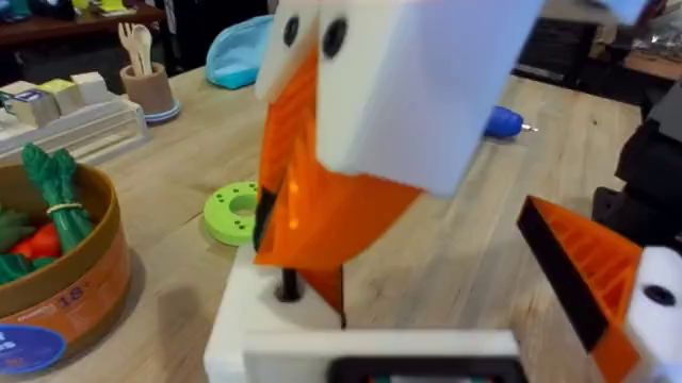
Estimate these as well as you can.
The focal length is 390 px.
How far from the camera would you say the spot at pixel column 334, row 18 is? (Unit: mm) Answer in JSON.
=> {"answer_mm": 110}
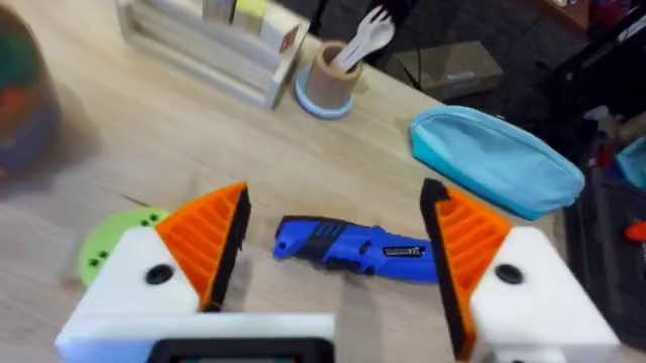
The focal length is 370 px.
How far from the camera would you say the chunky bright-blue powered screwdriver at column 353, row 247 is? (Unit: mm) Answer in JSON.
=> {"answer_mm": 367}
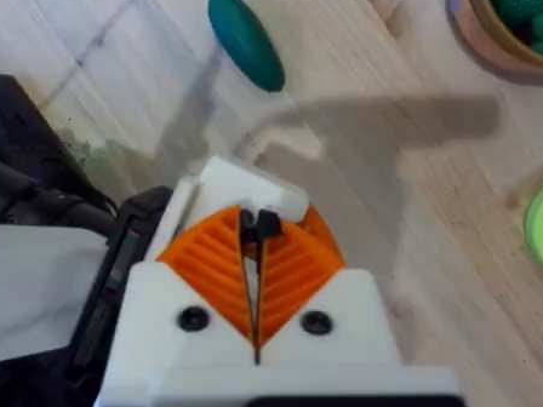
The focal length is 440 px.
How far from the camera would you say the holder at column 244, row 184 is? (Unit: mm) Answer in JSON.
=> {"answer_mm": 206}
